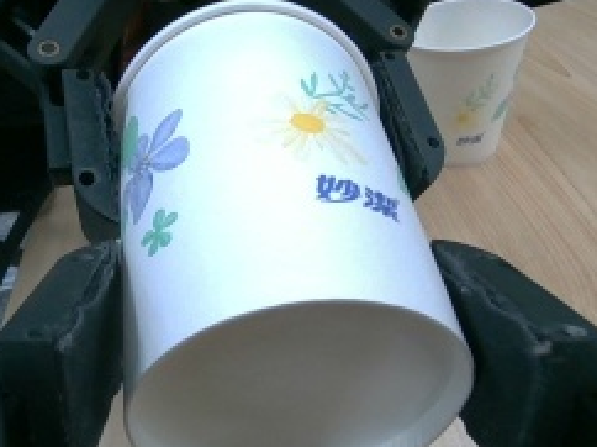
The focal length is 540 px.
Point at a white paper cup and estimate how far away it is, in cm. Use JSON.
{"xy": [299, 356], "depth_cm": 7.1}
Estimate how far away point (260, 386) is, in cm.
7.4
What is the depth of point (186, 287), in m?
0.07
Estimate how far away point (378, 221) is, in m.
0.07
